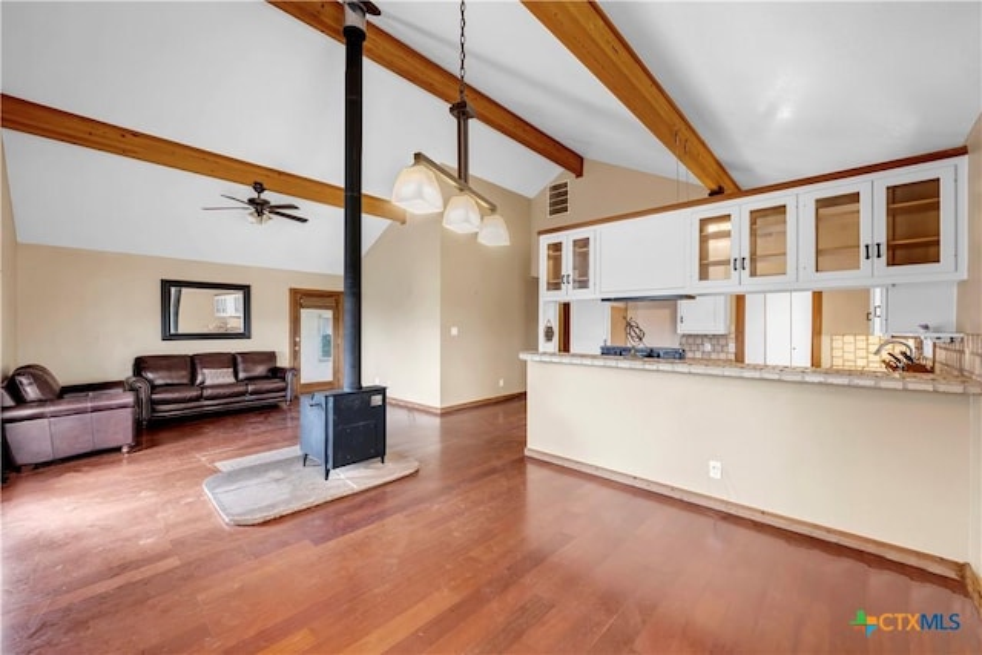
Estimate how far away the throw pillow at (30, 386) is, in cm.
382.2
